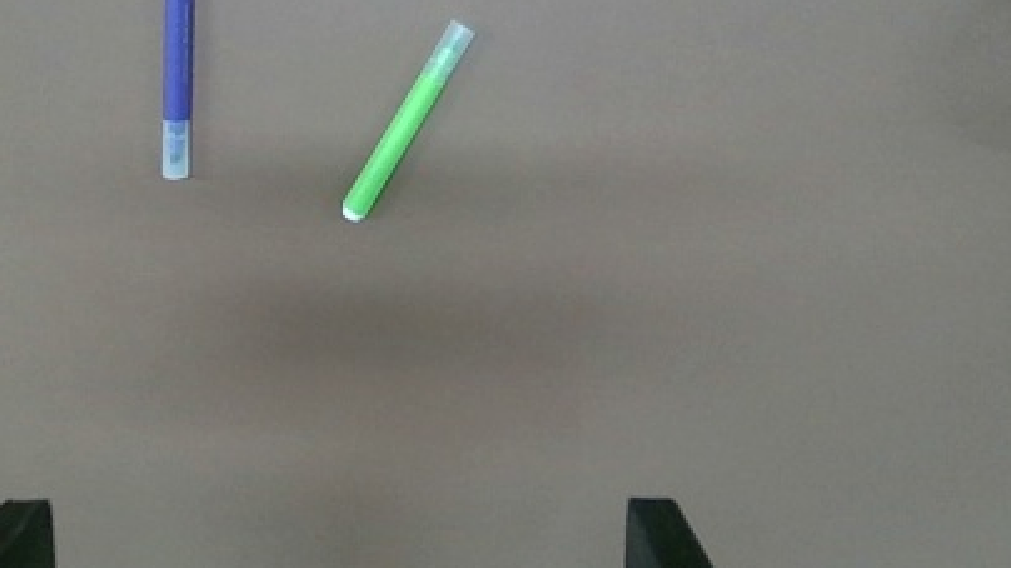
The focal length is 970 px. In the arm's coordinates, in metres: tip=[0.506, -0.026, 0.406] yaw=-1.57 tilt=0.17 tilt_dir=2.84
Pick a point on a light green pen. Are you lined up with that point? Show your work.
Light green pen: pixel (409, 121)
Where the gripper would land: (419, 92)
Offset right in the picture ≈ -0.006 m
Offset up in the picture ≈ -0.016 m
Picture right, in the arm's axes = (cos(yaw), sin(yaw)) = (cos(-1.57), sin(-1.57)) = (0.001, -1.000)
Picture up, in the arm's axes = (-sin(yaw), cos(yaw)) = (1.000, 0.001)
Move = offset right × picture right + offset up × picture up = -0.006 × (0.001, -1.000) + (-0.016) × (1.000, 0.001) = (-0.016, 0.006) m
Goal = tip + move = (0.506, -0.026) + (-0.016, 0.006) = (0.490, -0.020) m
Length of the move = √((-0.016)² + 0.006²) = 0.017 m
Lined up (within 0.02 m)? 0.017 < 0.02, so yes
